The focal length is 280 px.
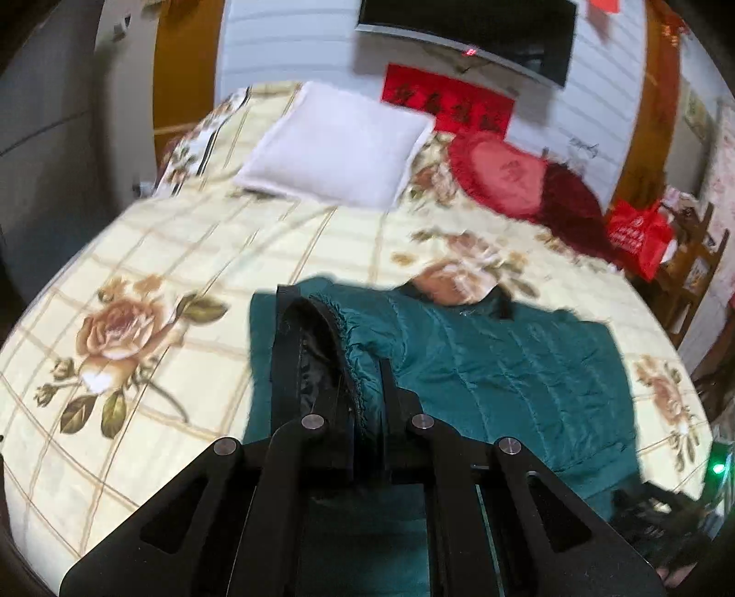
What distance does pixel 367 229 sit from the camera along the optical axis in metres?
0.533

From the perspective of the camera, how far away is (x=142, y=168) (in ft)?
3.011

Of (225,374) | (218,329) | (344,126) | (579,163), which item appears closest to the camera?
(225,374)

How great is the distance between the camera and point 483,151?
84.1 cm

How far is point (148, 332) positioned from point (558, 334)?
477mm

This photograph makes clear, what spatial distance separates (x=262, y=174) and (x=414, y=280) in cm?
44.6

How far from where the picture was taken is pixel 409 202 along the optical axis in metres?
0.757

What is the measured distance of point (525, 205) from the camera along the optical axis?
846 millimetres

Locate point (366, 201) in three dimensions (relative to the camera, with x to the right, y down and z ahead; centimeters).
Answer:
(0.7, -22.8, 62.6)

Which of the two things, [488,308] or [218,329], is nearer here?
[218,329]

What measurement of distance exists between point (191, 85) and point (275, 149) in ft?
2.187

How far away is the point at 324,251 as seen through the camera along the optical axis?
17.79 inches

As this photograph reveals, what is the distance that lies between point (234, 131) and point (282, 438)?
2.807 ft

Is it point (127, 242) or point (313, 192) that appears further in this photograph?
point (313, 192)

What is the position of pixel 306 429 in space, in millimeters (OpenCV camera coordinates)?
(-16, 36, 72)

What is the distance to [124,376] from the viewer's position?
22.3cm

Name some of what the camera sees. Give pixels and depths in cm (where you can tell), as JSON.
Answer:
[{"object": "floral cream cover", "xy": [193, 256], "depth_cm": 39.2}, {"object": "white pillow", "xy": [335, 142], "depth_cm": 59.9}, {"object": "dark red cushion", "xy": [573, 202], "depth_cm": 87.2}, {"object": "red heart cushion", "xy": [505, 179], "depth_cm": 84.0}, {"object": "red bag", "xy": [638, 234]}, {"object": "dark green quilted jacket", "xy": [505, 367], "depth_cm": 21.0}]

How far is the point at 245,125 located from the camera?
65.1 centimetres
